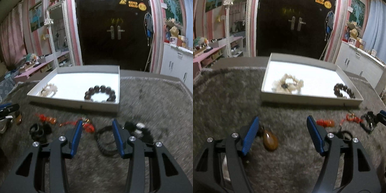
What's the distance from my viewpoint to the white tray seen at <309, 98> in m? Leave out the unit. -> 0.216
How far back from the lens is the spot at <264, 102> in m? Leave out the unit. -> 0.213
How far back from the lens is the brown teardrop pendant seen at <270, 141> in m? Leave out the unit. -> 0.143
How far away does the spot at <340, 66> sit from the point where this was shot in m? Leave out the unit. -> 1.398
Depth comparison between the spot at <281, 58> and the spot at <217, 47>: which is farther? -> spot at <217, 47>
Along the viewing direction, how far away is the spot at <310, 36> in m? Leave out the unit. -> 1.479
The spot at <223, 137> vs the spot at <242, 102>, which is nearer the lens? -> spot at <223, 137>
